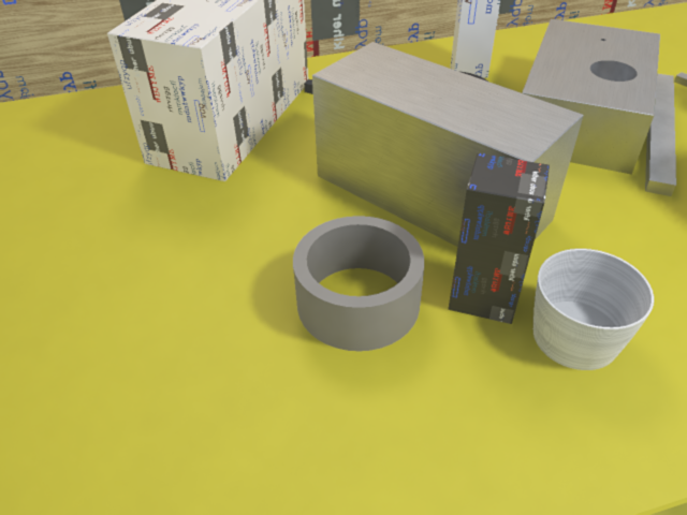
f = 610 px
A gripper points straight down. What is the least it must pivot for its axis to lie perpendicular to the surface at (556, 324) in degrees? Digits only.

84

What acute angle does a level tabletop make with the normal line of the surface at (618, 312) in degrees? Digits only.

9

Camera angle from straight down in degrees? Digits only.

46

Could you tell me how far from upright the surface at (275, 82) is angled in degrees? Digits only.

0

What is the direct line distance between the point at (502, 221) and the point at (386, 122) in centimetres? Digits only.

15

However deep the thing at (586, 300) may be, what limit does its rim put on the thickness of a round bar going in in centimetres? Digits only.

7

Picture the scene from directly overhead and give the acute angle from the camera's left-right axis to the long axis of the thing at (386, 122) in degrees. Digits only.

40

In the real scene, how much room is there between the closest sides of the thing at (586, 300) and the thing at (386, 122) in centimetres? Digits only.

4

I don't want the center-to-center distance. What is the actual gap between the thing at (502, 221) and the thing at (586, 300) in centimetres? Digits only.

1

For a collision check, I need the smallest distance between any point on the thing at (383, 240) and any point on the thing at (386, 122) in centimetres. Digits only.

5

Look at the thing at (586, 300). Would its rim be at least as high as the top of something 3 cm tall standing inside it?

yes

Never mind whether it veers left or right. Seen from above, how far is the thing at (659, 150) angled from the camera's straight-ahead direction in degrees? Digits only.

21

